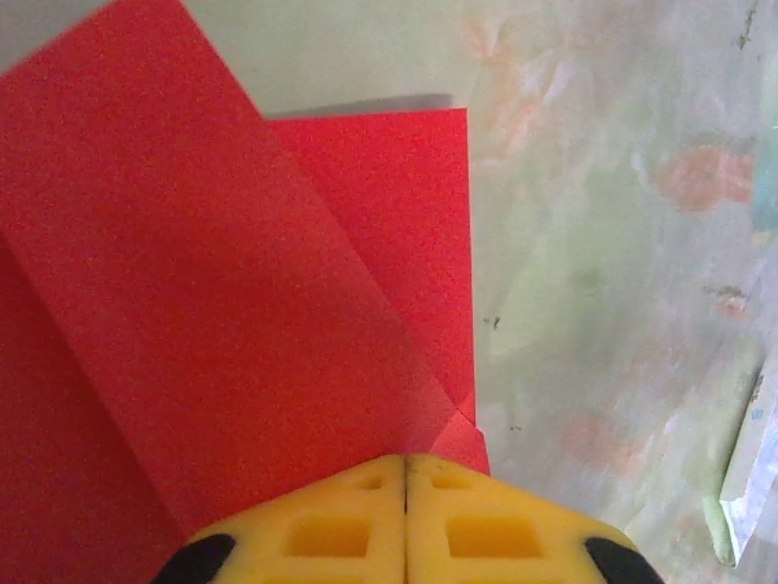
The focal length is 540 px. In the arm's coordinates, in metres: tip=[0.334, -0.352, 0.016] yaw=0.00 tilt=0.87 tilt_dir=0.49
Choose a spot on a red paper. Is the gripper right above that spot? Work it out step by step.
Red paper: pixel (167, 334)
Where the gripper would land: (406, 447)
Offset right in the picture ≈ -0.040 m
Offset up in the picture ≈ 0.027 m
Picture right, in the arm's axes = (cos(yaw), sin(yaw)) = (cos(0.00), sin(0.00)) = (1.000, 0.000)
Picture up, in the arm's axes = (-sin(yaw), cos(yaw)) = (0.000, 1.000)
Move = offset right × picture right + offset up × picture up = -0.040 × (1.000, 0.000) + 0.027 × (0.000, 1.000) = (-0.040, 0.027) m
Target = tip + move = (0.334, -0.352) + (-0.040, 0.027) = (0.294, -0.325) m
Distance to move = √((-0.040)² + 0.027²) = 0.048 m
Lined up (within 0.02 m)? 0.048 ≥ 0.02, so no
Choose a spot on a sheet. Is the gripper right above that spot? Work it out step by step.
Sheet: pixel (329, 389)
Where the gripper would land: (406, 447)
Offset right in the picture ≈ -0.018 m
Offset up in the picture ≈ 0.016 m
Picture right, in the arm's axes = (cos(yaw), sin(yaw)) = (cos(0.00), sin(0.00)) = (1.000, 0.000)
Picture up, in the arm's axes = (-sin(yaw), cos(yaw)) = (0.000, 1.000)
Move = offset right × picture right + offset up × picture up = -0.018 × (1.000, 0.000) + 0.016 × (0.000, 1.000) = (-0.018, 0.016) m
Target = tip + move = (0.334, -0.352) + (-0.018, 0.016) = (0.316, -0.336) m
Distance to move = √((-0.018)² + 0.016²) = 0.024 m
Lined up (within 0.02 m)? 0.024 ≥ 0.02, so no
